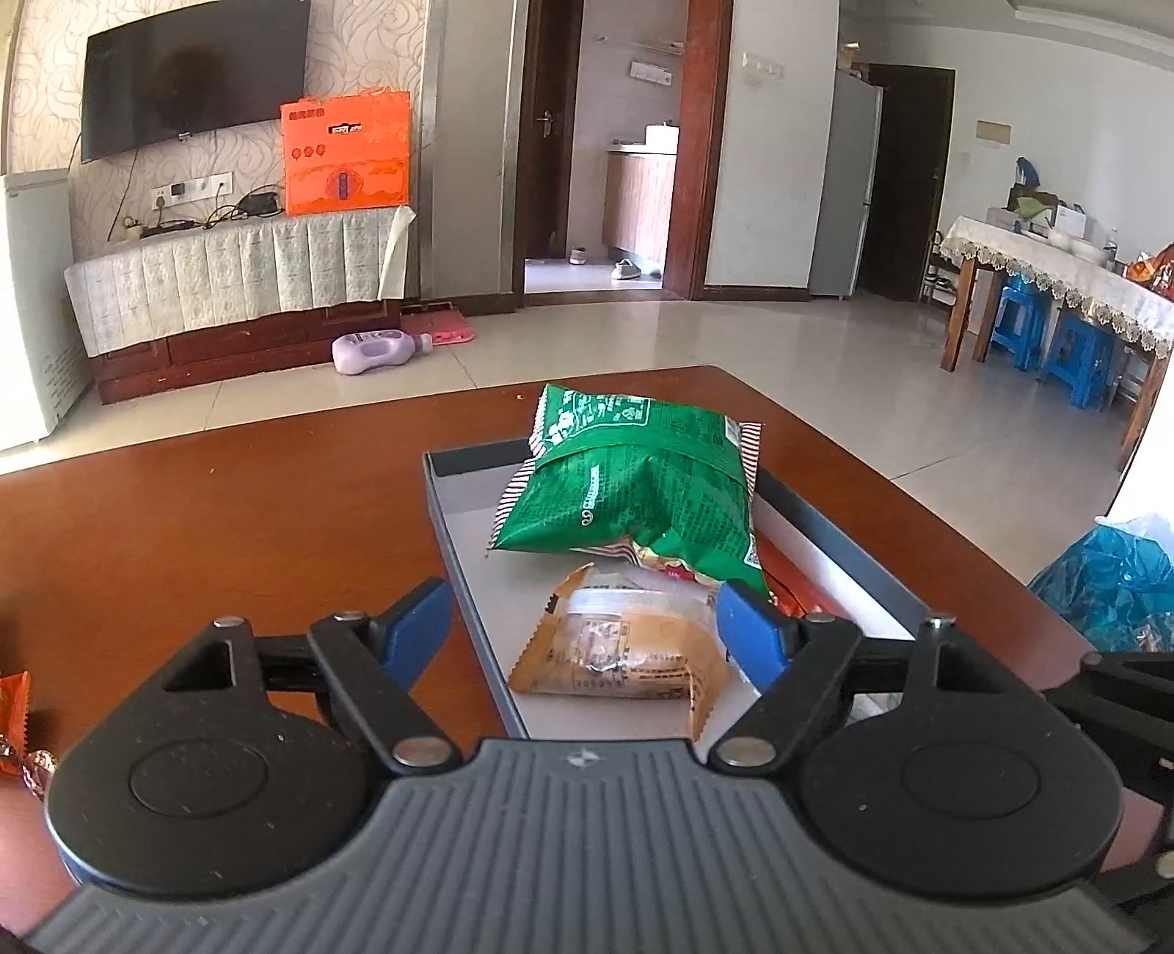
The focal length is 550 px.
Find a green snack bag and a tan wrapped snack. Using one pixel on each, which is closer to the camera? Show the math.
Green snack bag: pixel (639, 485), depth ≈ 21.8 cm
Tan wrapped snack: pixel (624, 646), depth ≈ 17.4 cm
Comparison: 17.4 < 21.8
Closer: tan wrapped snack
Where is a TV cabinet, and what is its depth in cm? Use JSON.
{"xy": [235, 294], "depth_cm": 136.9}
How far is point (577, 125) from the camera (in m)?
3.115
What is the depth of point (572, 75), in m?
2.884
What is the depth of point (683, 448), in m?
0.226
